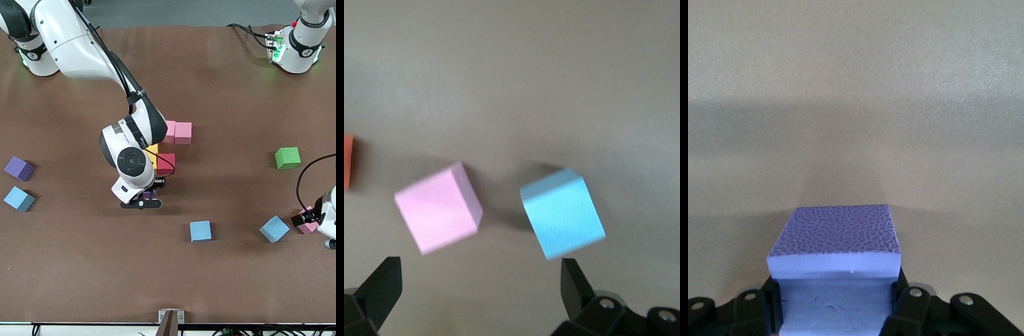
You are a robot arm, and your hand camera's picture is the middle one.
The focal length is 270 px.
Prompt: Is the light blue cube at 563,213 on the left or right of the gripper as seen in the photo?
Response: right

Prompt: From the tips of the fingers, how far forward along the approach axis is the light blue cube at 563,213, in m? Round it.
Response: 0.09 metres

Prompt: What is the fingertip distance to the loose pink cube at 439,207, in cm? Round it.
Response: 10 centimetres

